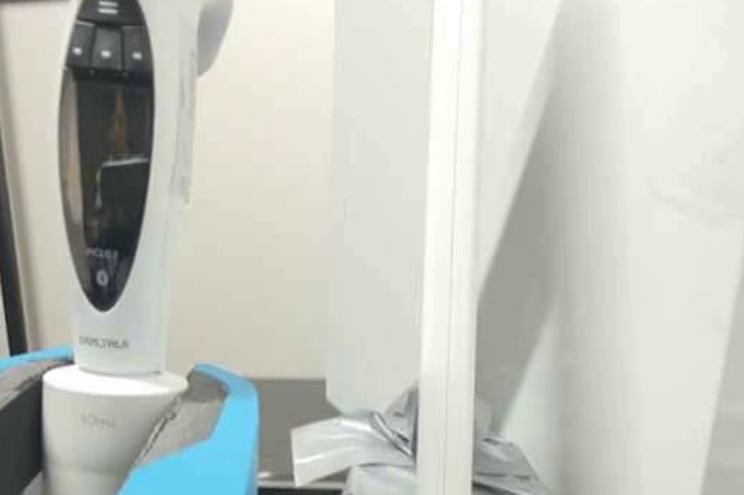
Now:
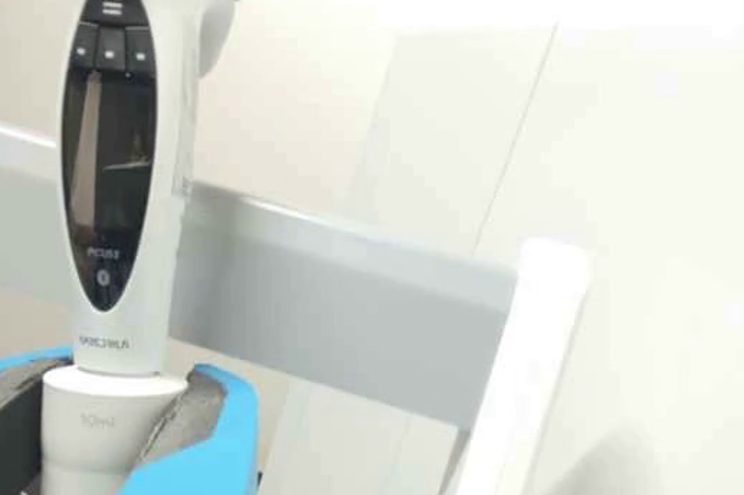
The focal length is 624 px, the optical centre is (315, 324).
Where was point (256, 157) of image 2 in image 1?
[264, 104]
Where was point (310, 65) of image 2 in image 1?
[289, 4]
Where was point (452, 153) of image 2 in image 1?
out of view
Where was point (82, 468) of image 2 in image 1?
moved
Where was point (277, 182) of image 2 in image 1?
[287, 120]
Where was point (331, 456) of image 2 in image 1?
[375, 223]
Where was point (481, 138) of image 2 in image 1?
out of view
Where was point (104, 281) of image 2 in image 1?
moved
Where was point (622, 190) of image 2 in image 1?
out of view
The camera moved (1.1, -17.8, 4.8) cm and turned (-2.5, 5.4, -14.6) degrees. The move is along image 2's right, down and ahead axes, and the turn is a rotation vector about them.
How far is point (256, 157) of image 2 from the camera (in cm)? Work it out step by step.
Match in image 1: (264, 104)
Lens distortion: small
Corrected for the turn = (264, 104) rotated by (2.5, -5.4, 14.6) degrees = (266, 58)
Parallax in y = 58 - 157 = -99 px
Pixels from centre = 58 - 324 = -266 px
Depth = (focal length * move down - pixels from centre * move ahead) / parallax = (624 * (-17.8) - (-266) * 4.8) / (-99) = (-11107.2 - (-1276.8)) / (-99) = -9830.4 / (-99) = 99.3 cm
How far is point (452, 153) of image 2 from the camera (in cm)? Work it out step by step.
Match in image 1: out of view, so can't triangulate
Depth ≈ 34.7 cm
